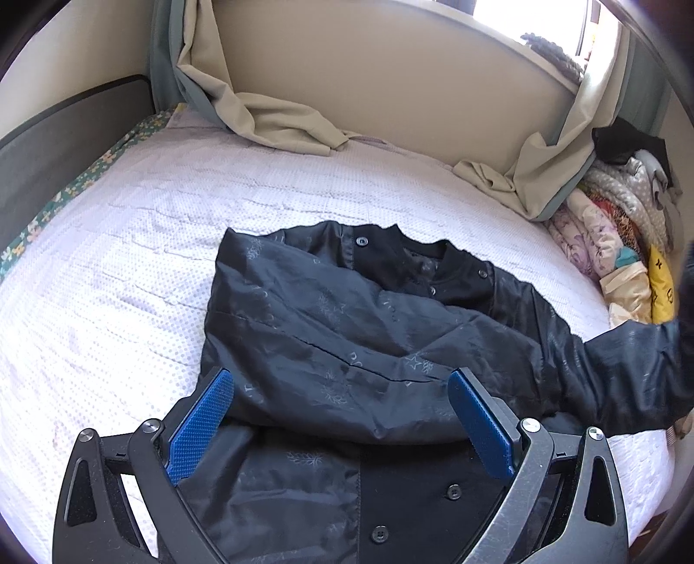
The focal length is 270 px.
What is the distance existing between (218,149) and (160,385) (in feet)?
1.81

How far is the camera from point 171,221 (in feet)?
1.17

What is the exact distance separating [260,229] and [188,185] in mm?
214

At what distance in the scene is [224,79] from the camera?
52.0cm

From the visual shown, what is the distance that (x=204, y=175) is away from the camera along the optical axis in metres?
0.45

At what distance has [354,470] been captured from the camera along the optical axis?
17.6 centimetres

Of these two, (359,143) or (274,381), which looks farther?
(359,143)

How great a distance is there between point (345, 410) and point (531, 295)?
341 millimetres

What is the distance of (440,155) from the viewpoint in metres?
0.76

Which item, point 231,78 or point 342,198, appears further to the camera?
point 231,78

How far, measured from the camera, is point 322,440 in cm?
19.0

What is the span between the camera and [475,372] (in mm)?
241

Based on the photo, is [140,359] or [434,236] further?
[434,236]

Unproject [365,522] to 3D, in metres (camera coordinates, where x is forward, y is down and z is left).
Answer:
(0.146, 0.173, -0.020)

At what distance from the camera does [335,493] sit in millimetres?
159

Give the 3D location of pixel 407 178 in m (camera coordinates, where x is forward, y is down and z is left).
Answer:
(0.595, -0.281, -0.166)

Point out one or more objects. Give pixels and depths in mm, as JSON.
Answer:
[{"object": "black jacket", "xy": [347, 321], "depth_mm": 246}, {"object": "bed", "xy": [130, 243], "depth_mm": 310}]

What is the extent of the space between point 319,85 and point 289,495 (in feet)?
2.94
